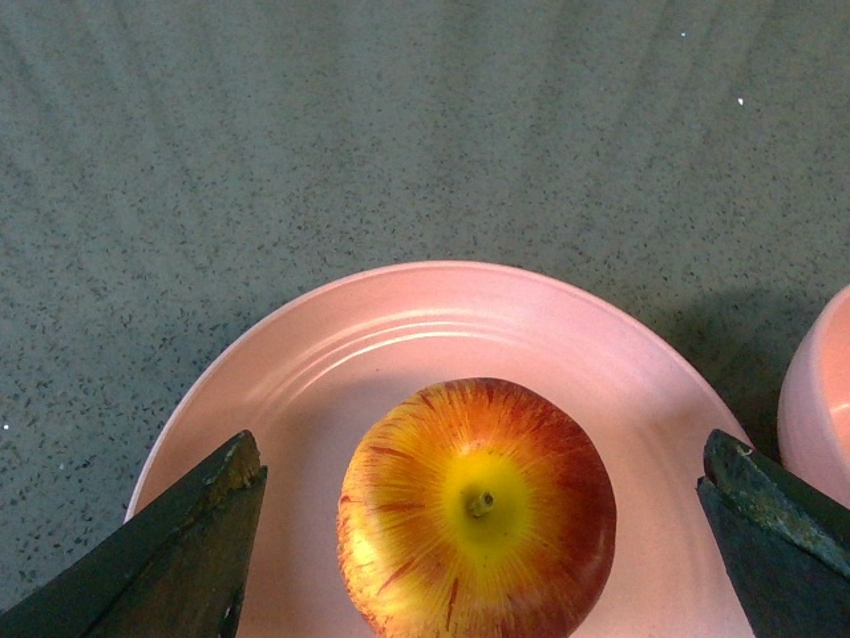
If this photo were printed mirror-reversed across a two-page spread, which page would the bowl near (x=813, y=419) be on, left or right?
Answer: left
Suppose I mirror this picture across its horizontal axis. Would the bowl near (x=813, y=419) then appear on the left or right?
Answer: right
